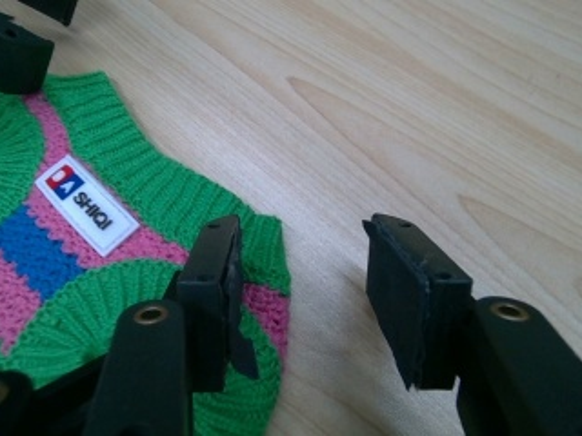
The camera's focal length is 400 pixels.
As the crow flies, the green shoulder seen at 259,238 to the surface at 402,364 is 4.8 cm.
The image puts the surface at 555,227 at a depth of 12.5 cm.
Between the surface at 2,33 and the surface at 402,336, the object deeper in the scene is the surface at 2,33.
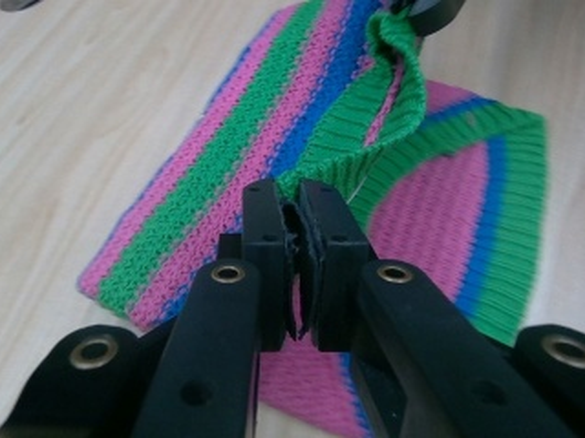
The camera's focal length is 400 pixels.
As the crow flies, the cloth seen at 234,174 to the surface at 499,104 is 13.1 cm.
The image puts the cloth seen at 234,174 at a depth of 17.9 cm.
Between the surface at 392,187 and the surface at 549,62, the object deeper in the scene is the surface at 549,62.
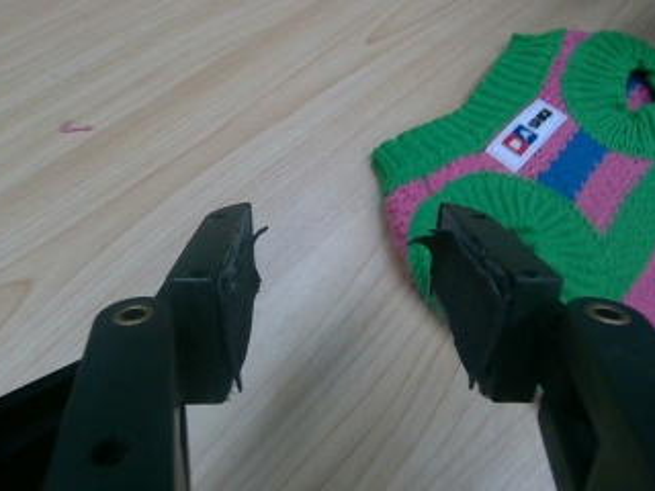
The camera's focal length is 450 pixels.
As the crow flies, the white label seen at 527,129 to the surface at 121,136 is 16.0 cm.
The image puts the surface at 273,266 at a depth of 15.1 cm.
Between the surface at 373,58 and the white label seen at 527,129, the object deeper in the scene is the surface at 373,58.
